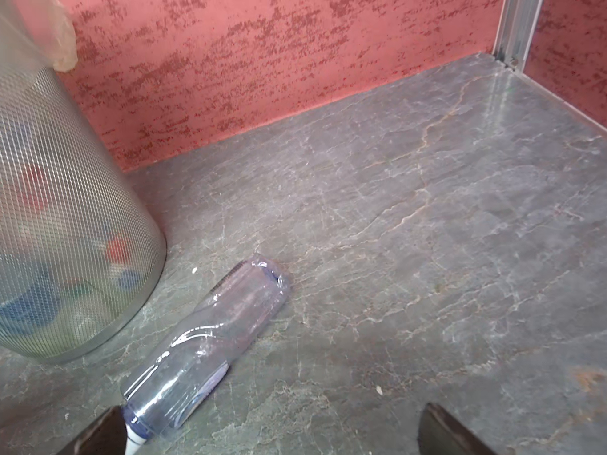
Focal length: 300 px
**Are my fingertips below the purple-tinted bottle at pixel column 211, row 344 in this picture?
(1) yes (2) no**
1

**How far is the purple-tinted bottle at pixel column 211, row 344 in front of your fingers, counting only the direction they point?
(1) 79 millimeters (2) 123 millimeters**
2

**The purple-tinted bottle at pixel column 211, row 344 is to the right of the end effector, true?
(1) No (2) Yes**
1

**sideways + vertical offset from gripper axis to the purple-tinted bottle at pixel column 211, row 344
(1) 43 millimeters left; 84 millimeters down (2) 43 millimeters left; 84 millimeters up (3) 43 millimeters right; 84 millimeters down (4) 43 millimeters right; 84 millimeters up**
1

